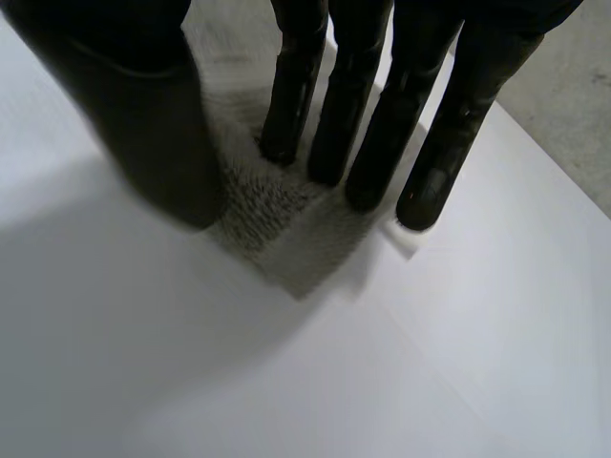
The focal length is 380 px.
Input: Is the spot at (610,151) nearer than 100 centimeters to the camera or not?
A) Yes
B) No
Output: A)
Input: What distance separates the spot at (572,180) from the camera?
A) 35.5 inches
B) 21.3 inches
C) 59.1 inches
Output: B)
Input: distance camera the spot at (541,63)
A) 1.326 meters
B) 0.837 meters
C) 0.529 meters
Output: C)
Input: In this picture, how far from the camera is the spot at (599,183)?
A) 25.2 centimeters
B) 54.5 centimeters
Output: B)
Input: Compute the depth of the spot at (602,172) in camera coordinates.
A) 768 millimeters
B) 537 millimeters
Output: B)
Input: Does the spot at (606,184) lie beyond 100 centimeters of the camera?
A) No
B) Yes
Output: A)
